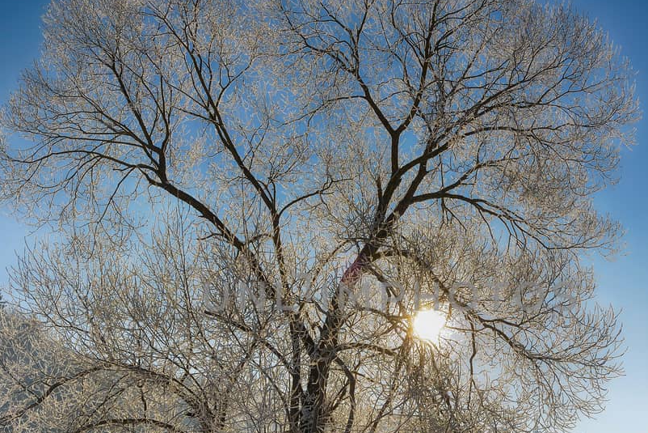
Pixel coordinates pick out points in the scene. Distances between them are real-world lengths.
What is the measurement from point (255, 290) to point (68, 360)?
2.39 m

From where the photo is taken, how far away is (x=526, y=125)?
9.10 m

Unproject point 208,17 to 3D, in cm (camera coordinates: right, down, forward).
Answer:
(-147, -256, 973)

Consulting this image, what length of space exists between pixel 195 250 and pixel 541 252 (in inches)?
175

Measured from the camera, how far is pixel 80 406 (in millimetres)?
7442

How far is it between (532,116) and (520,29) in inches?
41.7

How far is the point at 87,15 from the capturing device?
31.3ft

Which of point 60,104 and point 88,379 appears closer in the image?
point 88,379

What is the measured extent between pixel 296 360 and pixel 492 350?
9.27 feet

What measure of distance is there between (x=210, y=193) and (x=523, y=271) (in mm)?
4476

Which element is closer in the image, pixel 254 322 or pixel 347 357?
pixel 254 322

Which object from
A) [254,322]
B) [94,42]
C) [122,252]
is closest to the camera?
[254,322]

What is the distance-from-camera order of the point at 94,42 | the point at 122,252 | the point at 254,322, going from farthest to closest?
the point at 94,42, the point at 122,252, the point at 254,322

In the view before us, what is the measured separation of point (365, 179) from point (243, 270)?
10.4 feet

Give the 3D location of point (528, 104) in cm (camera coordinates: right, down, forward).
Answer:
(252, -137, 868)

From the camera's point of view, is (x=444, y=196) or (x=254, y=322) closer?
(x=254, y=322)

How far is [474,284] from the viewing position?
7.52 meters

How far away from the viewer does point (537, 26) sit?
8.83 m

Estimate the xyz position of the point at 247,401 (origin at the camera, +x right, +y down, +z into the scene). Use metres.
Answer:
(-0.67, 1.64, 6.19)

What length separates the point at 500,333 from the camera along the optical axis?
7.87 meters

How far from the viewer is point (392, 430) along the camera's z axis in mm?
8194

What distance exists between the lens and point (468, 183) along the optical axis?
30.6ft

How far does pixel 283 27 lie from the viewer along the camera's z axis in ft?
31.2
